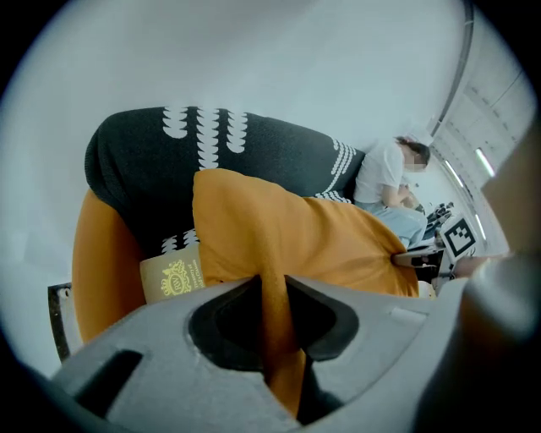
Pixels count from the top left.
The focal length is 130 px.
### Check if the point at 367,150 is closer to camera than the point at 271,167.
No

### Give an estimate of the distance between the point at 367,150 and the point at 291,165. Report lengths in millimetres.
767 mm

### The point at 383,173 from the point at 309,194, distance (millimetres)?
That's roughly 580 mm.

### So how far away from us is the point at 236,169 in this picture (millimetres)?
The camera is 323 mm from the point at 236,169.

### Along the camera's viewing axis, how much farther is the point at 309,194 than the point at 291,165 (millimetres)?
My estimate is 211 mm.

